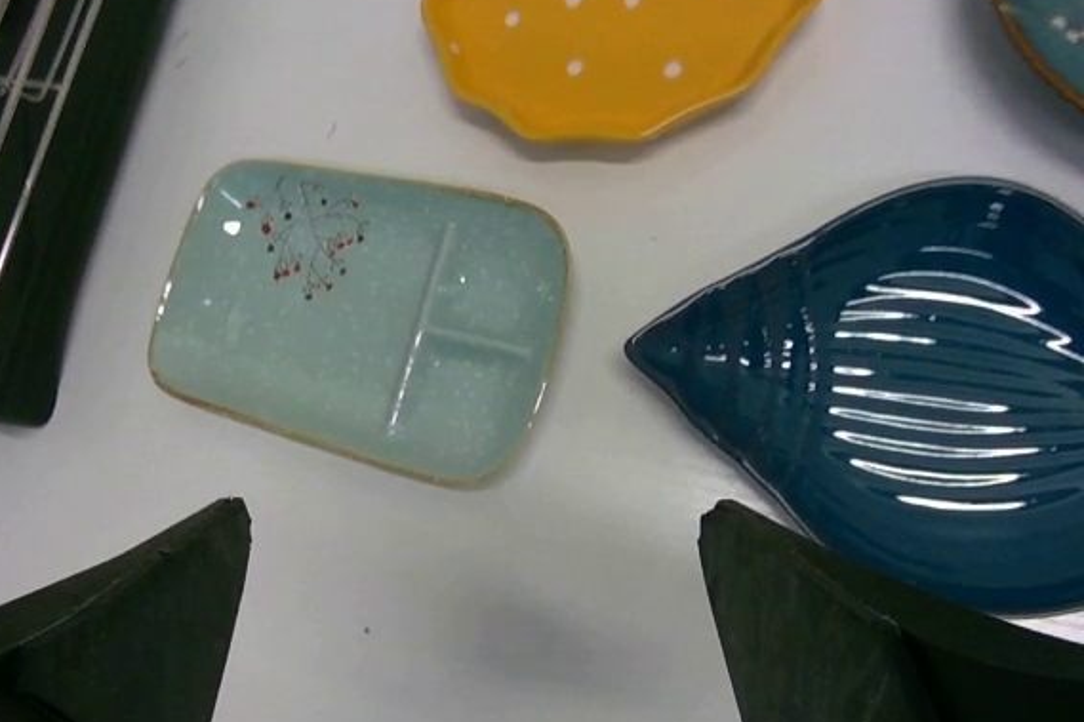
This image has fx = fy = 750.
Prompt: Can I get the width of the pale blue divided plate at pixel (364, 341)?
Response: 13.6 centimetres

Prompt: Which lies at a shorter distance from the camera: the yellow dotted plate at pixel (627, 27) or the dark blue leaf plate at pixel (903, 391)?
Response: the dark blue leaf plate

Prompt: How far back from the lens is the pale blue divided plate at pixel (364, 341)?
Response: 37.3 centimetres

